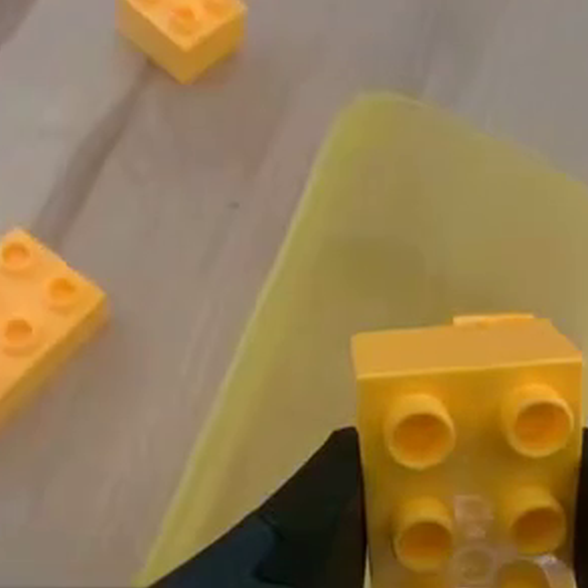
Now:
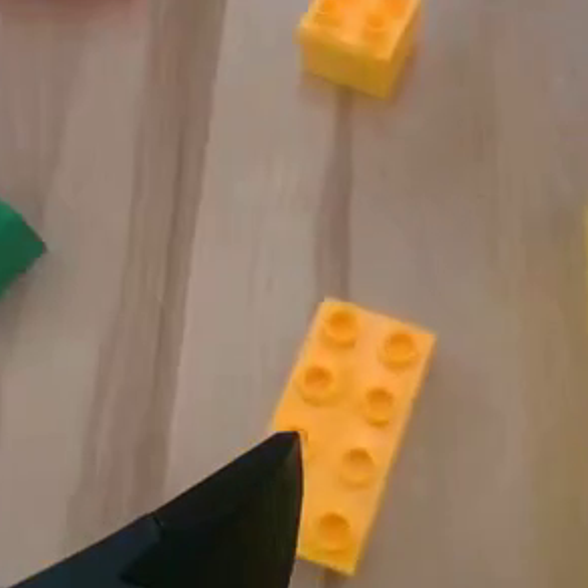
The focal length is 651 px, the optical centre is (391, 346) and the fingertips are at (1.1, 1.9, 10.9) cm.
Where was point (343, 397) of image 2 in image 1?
out of view
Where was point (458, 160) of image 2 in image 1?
[225, 159]
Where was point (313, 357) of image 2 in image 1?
out of view
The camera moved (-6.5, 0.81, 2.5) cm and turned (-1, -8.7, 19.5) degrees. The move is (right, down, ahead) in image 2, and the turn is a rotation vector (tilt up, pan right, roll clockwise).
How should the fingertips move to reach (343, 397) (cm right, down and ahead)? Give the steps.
Match in image 1: out of view, so can't triangulate
Depth ~ 15.8 cm
Right of the camera = (x - centre x) * depth / focal length = (343 - 391) * 15.8 / 651 = -1.2 cm
Down from the camera = (y - centre y) * depth / focal length = (397 - 346) * 15.8 / 651 = 1.2 cm
Offset = (right, down, depth) - fingertips = (-1.2, 1.2, 15.8) - (1.1, 1.9, 10.9) = (-2.3, -0.7, 4.9) cm
Between the fingers? no
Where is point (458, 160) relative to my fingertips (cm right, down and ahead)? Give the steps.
Match in image 1: (225, 159)
Lens distortion: small
Corrected for the turn = (225, 159) rotated by (1, 8.7, -19.5) degrees = (272, 201)
Shift in x = 272 - 458 = -186 px
Pixels from centre = 272 - 391 = -119 px
Depth = (focal length * move right - pixels from centre * move ahead) / shift = (651 * (-6.5) - (-119) * 2.5) / (-186) = (-4231.5 - (-297.5)) / (-186) = -3934 / (-186) = 21.2 cm
Right of the camera = (x - centre x) * depth / focal length = (458 - 391) * 21.2 / 651 = 2.2 cm
Down from the camera = (y - centre y) * depth / focal length = (160 - 346) * 21.2 / 651 = -6.1 cm
Offset = (right, down, depth) - fingertips = (2.2, -6.1, 21.2) - (1.1, 1.9, 10.9) = (1.1, -8.0, 10.3) cm
Between the fingers? no
